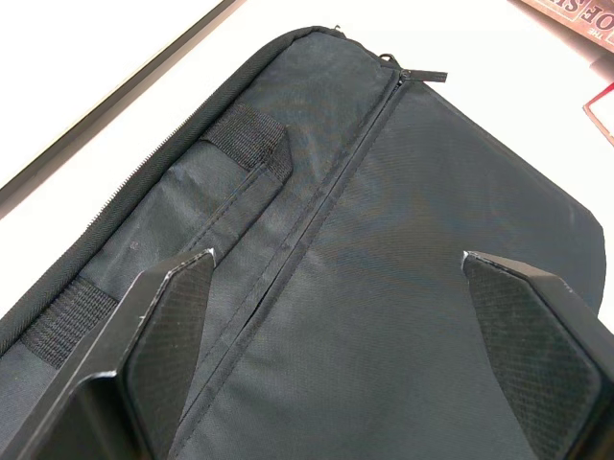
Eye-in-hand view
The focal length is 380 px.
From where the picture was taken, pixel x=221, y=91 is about 0.226 meters away.
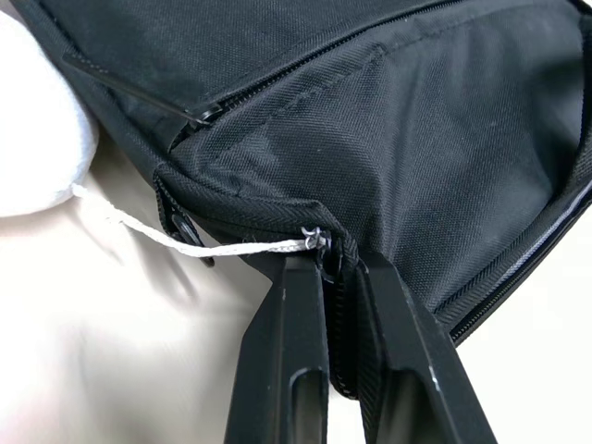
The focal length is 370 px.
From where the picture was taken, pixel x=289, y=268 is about 0.077 meters away.
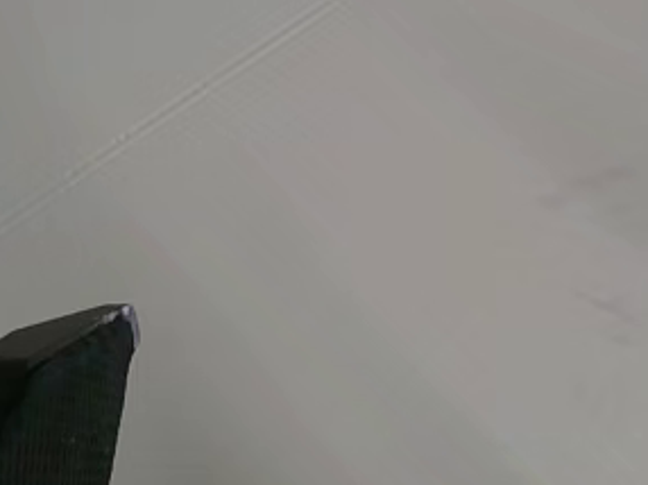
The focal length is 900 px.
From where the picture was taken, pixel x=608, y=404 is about 0.224 meters away.
